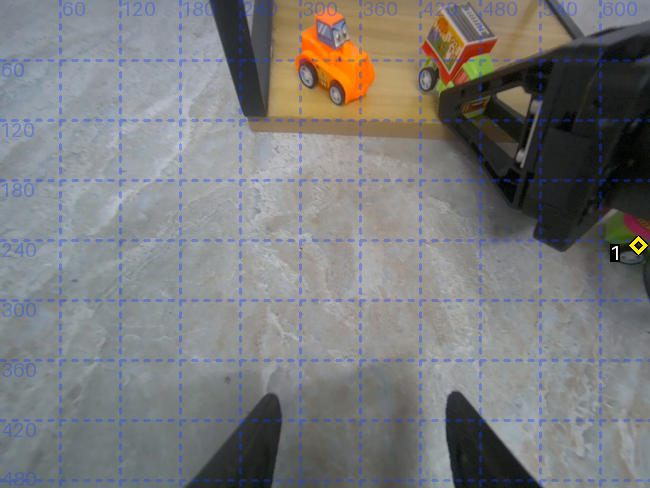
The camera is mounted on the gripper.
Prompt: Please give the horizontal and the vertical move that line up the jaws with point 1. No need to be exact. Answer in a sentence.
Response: It needs 155 millimeters right and 21 millimeters up.

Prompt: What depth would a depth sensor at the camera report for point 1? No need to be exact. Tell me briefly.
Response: Looks like 152 millimeters.

